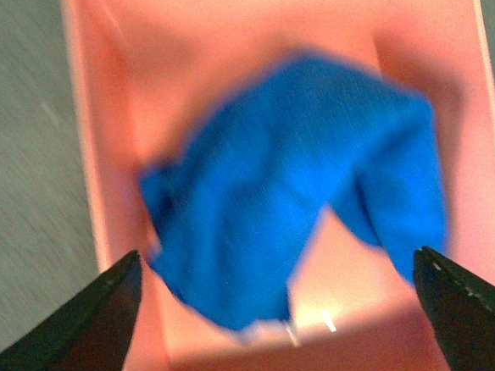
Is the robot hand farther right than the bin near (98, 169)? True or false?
true
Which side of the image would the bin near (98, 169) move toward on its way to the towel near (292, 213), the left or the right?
right
